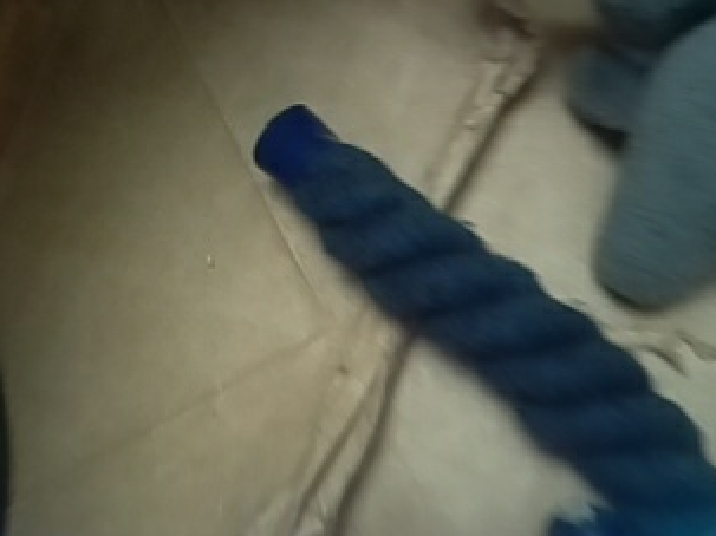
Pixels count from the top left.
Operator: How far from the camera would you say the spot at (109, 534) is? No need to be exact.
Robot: 13 cm, roughly.
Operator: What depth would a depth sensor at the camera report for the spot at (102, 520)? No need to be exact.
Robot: About 13 cm from the camera.
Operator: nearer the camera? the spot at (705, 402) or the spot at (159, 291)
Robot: The spot at (705, 402) is closer.
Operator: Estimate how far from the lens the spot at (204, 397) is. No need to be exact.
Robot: I'd estimate 14 cm.
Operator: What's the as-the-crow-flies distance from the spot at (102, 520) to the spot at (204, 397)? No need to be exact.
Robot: About 3 cm.
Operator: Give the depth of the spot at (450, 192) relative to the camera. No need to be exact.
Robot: Around 14 cm.
